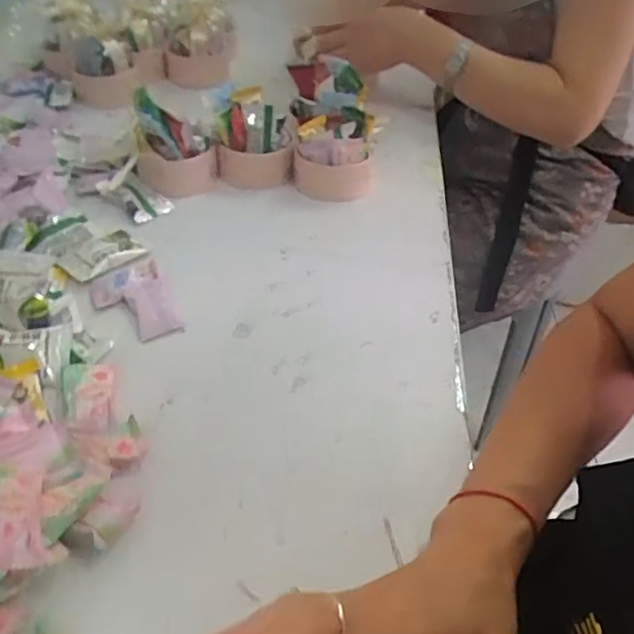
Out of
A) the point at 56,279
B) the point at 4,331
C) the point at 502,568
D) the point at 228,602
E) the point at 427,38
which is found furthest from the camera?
the point at 427,38

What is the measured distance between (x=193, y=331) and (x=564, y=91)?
51.5 cm

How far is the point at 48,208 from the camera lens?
54.1 centimetres

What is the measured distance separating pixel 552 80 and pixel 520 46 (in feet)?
0.459

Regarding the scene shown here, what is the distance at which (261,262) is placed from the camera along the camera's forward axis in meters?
0.535

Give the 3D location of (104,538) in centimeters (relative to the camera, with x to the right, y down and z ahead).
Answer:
(-12.1, 12.7, 33.5)

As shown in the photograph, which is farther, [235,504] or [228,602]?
[235,504]

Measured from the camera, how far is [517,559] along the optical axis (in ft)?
0.982

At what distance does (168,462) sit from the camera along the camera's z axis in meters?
0.382

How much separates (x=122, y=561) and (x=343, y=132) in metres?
0.439

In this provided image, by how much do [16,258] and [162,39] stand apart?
0.538 meters

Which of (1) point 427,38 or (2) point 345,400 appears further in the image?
(1) point 427,38

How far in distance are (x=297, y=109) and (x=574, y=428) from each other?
490 millimetres

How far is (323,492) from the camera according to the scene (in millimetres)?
379

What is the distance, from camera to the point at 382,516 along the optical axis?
36.8 centimetres

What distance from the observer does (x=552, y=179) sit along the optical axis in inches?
34.31

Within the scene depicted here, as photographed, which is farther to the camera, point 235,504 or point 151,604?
point 235,504

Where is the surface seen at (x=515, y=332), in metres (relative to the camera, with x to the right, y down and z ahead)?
(0.359, 0.028, 1.064)

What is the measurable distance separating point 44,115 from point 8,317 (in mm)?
406

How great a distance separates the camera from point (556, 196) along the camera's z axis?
86.2cm

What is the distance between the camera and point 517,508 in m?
0.315

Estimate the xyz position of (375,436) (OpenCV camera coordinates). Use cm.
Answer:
(4.1, 8.4, 41.2)

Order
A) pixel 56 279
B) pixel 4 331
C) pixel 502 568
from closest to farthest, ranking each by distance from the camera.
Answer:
pixel 502 568, pixel 4 331, pixel 56 279
